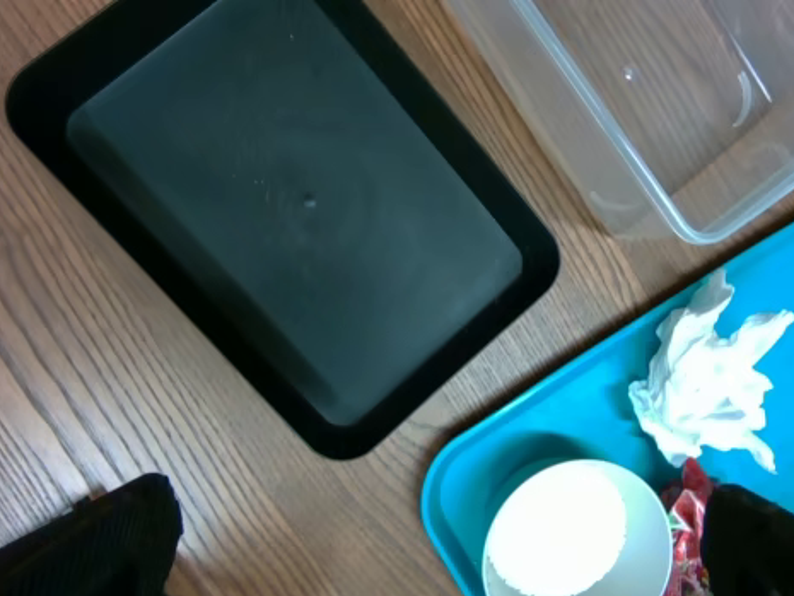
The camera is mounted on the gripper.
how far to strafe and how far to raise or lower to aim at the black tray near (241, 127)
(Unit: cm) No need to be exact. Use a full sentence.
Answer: Depth aside, aligning with the black tray near (241, 127) needs a move of 12cm left and 2cm up.
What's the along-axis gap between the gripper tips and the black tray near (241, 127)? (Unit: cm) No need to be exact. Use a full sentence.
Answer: The approach-axis offset between the TCP and the black tray near (241, 127) is 28cm.
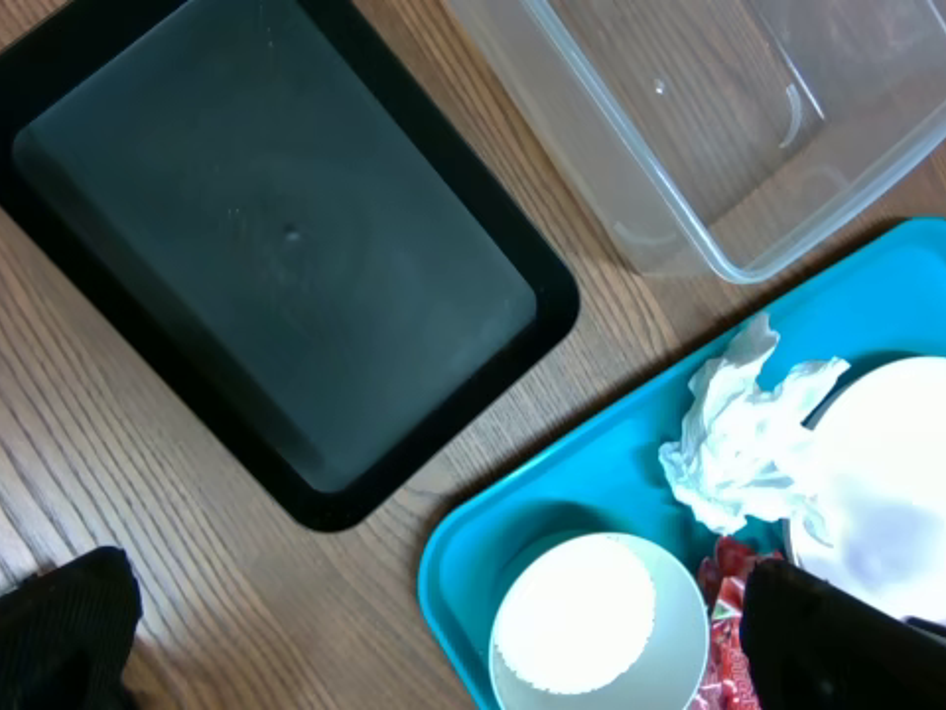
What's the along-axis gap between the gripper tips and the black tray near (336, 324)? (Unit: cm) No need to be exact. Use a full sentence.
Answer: The approach-axis offset between the TCP and the black tray near (336, 324) is 25cm.
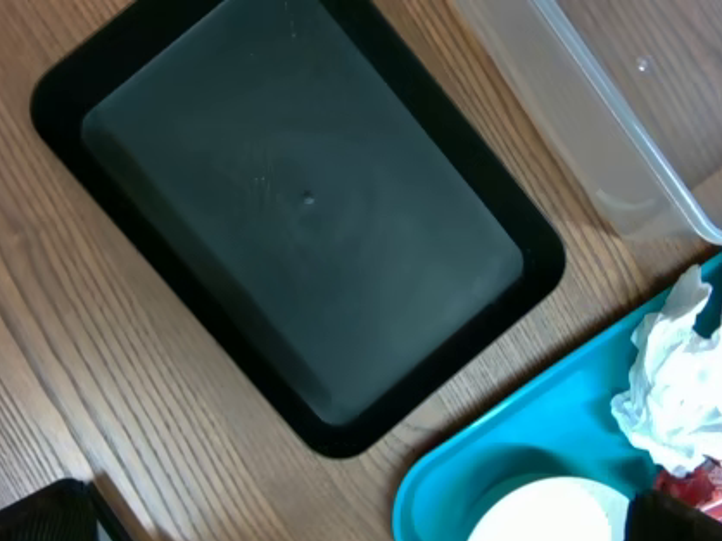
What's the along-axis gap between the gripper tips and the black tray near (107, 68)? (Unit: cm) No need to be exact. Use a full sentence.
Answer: The approach-axis offset between the TCP and the black tray near (107, 68) is 30cm.
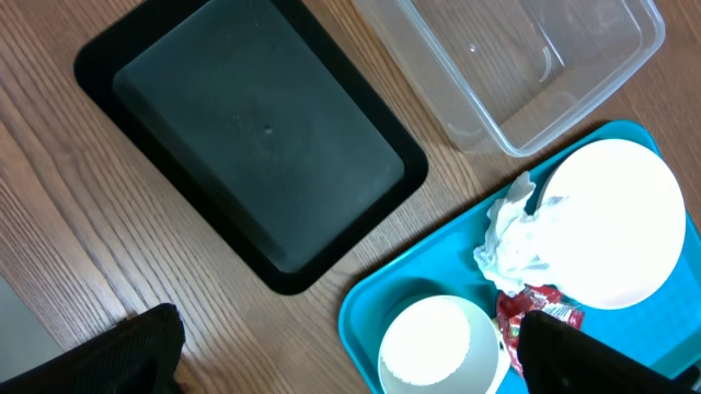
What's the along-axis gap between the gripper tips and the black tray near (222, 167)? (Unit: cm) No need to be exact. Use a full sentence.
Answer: The approach-axis offset between the TCP and the black tray near (222, 167) is 25cm.
